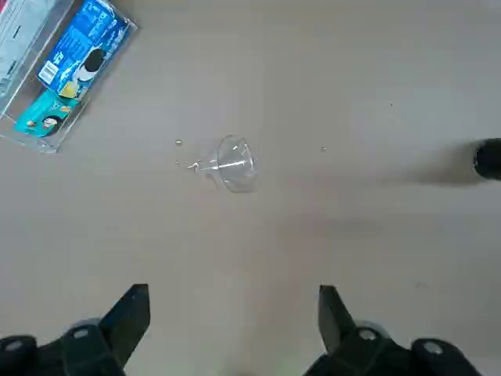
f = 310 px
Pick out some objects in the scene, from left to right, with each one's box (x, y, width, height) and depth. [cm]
clear plastic bin: [0, 0, 138, 154], 56.4 cm
blue packet: [38, 0, 90, 100], 53.5 cm
clear plastic funnel: [193, 135, 64, 58], 63.5 cm

